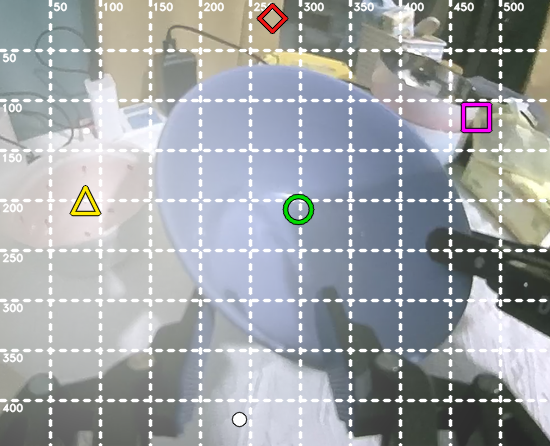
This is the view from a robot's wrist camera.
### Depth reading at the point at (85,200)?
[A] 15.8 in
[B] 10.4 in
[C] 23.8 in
[B] 10.4 in

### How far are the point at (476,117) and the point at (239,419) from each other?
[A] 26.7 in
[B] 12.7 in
[B] 12.7 in

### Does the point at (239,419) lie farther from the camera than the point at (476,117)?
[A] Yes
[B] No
[B] No

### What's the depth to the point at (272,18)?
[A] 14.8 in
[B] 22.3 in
[A] 14.8 in

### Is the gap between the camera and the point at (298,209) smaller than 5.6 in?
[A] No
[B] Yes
[A] No

